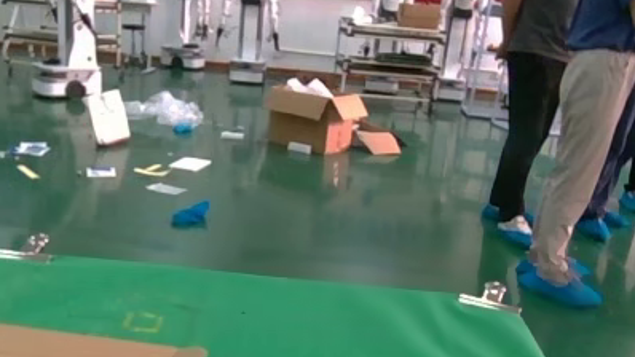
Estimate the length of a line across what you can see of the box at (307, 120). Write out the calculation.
Real span ~ 59.3 cm
Opposite edges: (270, 116), (352, 126)
Span in pixels = sqrt((352 - 270)**2 + (126 - 116)**2) = 83 px
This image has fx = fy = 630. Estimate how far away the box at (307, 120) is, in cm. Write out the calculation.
Depth = focal length * real span / span in pixels = 630 * 59.3 / 83 = 450.1 cm
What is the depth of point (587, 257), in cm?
298.3
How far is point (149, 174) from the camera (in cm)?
365.7
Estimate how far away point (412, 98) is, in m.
6.246
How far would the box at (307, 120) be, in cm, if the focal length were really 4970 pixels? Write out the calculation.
Depth = focal length * real span / span in pixels = 4970 * 59.3 / 83 = 3550.9 cm
